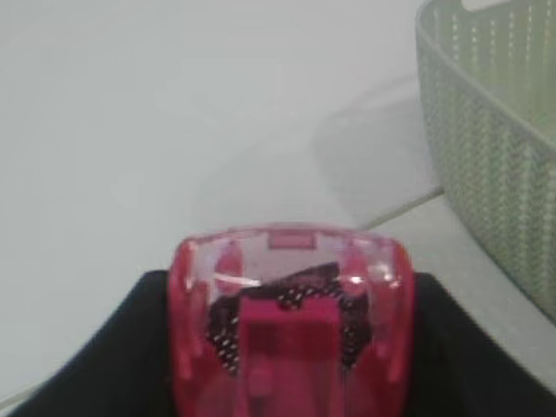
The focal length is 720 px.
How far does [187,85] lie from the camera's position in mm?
433

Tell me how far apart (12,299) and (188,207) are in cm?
8.9

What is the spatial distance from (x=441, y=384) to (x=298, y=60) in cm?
36.6

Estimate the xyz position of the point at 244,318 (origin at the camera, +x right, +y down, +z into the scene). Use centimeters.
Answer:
(-0.5, 1.6, 10.7)

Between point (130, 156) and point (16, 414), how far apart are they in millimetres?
315

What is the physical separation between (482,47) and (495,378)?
266 mm

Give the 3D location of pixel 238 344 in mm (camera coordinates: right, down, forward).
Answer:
(-6, 20, 108)

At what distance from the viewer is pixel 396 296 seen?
0.350 feet

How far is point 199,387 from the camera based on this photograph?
0.11 metres

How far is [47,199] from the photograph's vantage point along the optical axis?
0.37 metres

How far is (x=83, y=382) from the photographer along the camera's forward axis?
8.6cm

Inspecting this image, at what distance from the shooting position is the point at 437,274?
30.8 cm

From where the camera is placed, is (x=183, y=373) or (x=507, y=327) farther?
(x=507, y=327)

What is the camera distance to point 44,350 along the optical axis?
11.79 inches

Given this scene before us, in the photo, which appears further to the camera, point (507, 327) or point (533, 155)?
point (507, 327)

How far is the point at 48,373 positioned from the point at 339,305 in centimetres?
21.6

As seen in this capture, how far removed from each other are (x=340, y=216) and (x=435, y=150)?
57mm

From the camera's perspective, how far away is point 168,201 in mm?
357

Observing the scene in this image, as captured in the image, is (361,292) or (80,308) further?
(80,308)

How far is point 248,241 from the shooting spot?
0.348ft

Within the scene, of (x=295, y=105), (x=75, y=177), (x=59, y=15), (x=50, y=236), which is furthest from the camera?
(x=59, y=15)

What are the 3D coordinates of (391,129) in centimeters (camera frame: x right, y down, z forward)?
(6.1, -4.3, 38.3)

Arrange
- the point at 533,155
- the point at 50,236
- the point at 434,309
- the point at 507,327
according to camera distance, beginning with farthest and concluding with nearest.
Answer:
the point at 50,236 → the point at 507,327 → the point at 533,155 → the point at 434,309
